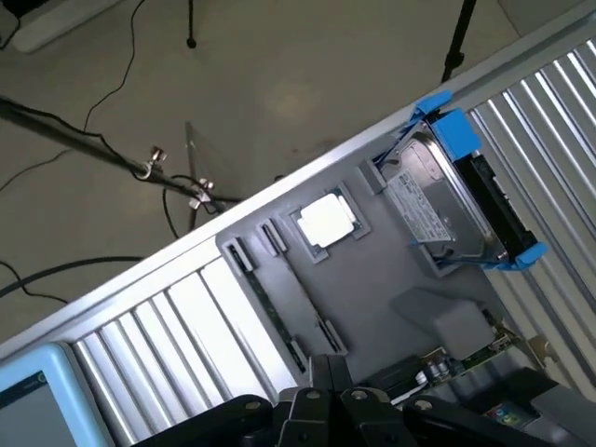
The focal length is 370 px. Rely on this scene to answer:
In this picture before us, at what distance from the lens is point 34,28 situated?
1288mm

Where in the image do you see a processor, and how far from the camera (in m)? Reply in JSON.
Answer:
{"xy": [326, 223], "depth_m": 0.345}

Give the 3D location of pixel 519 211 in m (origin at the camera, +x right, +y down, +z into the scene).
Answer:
(0.225, -0.016, 0.368)

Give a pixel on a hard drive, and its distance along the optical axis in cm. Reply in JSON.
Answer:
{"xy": [438, 209], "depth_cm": 25.4}

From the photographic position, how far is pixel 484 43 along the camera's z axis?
1.243 meters

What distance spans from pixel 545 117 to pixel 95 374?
20.74 inches

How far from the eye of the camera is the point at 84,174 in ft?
4.109

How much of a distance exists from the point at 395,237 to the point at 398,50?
112.8 centimetres

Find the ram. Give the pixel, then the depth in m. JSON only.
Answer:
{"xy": [277, 314], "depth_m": 0.351}

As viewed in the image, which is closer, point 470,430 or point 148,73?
point 470,430

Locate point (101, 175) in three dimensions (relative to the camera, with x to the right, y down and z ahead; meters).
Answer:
(-0.671, -0.180, 1.251)

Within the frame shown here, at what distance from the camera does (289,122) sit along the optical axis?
1.255 meters

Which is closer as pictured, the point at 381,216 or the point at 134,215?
the point at 381,216

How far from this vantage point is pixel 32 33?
4.221 feet

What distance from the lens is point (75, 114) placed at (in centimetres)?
127.6

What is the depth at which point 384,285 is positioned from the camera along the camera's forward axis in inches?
13.87

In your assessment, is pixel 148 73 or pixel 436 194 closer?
pixel 436 194

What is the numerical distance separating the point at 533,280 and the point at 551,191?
0.093 meters

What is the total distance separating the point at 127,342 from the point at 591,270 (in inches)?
18.55

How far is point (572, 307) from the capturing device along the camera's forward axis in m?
0.359

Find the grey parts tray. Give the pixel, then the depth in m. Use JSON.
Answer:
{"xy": [391, 280], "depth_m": 0.353}
